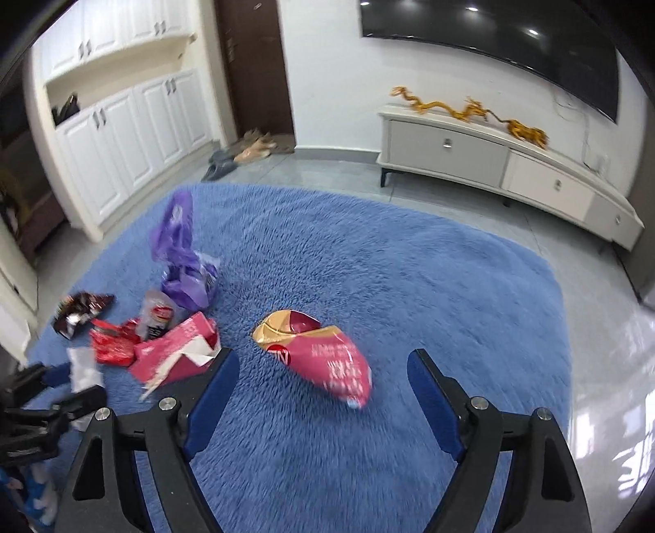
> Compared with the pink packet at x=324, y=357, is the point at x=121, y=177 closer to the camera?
no
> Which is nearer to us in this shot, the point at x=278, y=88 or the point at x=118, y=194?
point at x=118, y=194
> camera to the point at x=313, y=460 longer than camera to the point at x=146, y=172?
no
